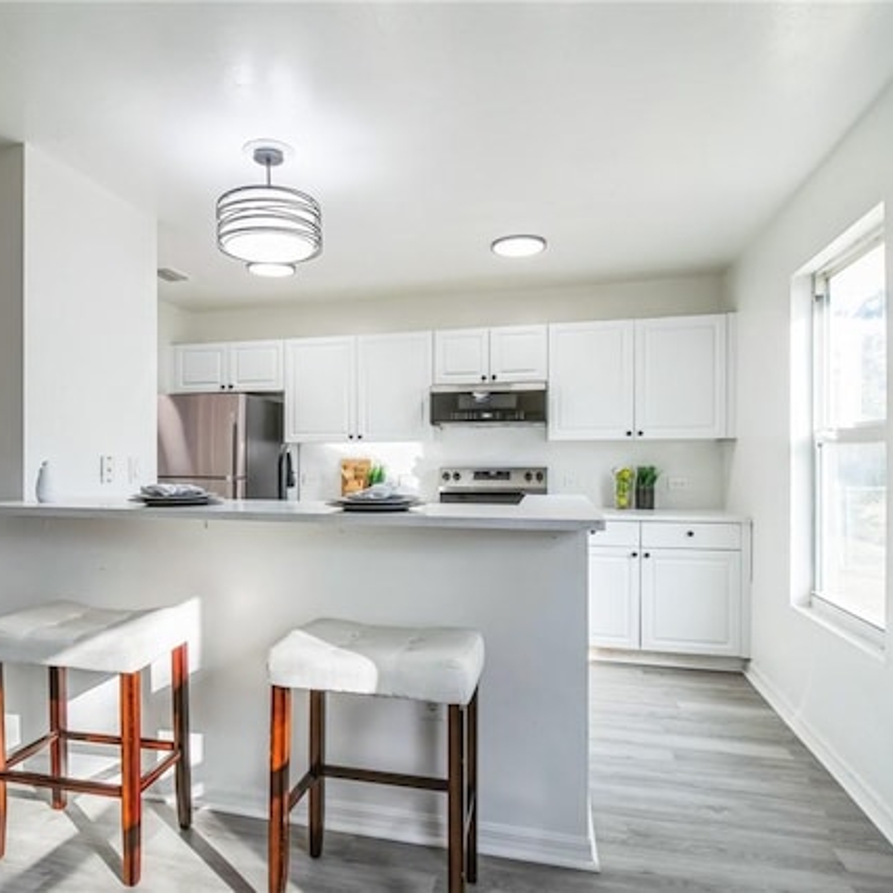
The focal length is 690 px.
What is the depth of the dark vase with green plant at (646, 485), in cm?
443.4
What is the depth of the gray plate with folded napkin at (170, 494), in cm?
229.3
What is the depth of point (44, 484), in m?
2.43
